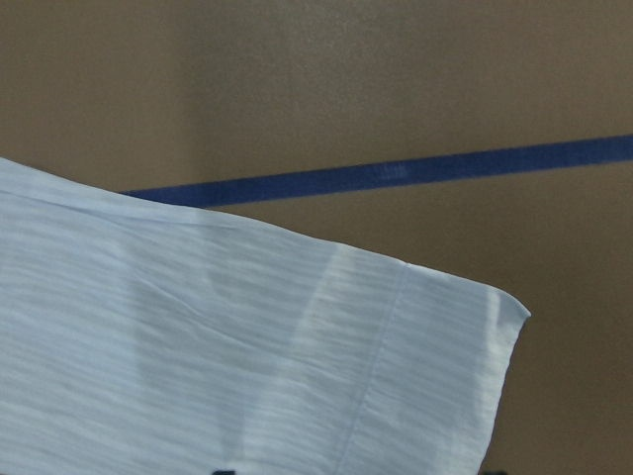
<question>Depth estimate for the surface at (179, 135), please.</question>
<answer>That's 18.6 centimetres.</answer>
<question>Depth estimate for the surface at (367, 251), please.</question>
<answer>The surface at (367, 251) sits about 17.9 centimetres away.</answer>
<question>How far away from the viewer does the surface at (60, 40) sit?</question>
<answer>I'd say 19.1 centimetres.</answer>
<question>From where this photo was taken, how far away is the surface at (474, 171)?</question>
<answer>Depth: 17.9 centimetres.</answer>
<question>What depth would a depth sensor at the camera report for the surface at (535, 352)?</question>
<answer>The surface at (535, 352) sits about 17.4 centimetres away.</answer>
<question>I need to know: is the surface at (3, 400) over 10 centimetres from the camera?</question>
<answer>Yes.</answer>
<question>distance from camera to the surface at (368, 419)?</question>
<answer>Estimated at 17.4 centimetres.</answer>
